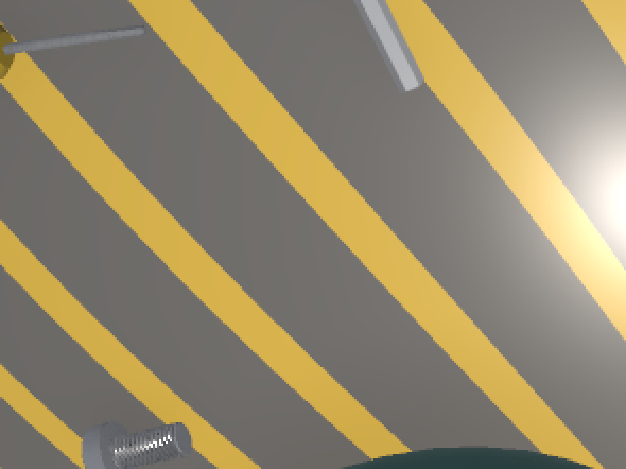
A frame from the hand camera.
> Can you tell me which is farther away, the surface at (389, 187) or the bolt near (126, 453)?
the bolt near (126, 453)
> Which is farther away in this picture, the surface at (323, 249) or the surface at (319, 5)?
the surface at (323, 249)
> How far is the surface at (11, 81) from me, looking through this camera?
about 192 millimeters
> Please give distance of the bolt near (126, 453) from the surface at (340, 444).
about 74 millimeters
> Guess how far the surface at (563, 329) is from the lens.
about 204 millimeters
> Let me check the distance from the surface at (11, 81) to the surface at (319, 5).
about 95 millimeters
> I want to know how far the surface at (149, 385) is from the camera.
about 229 millimeters
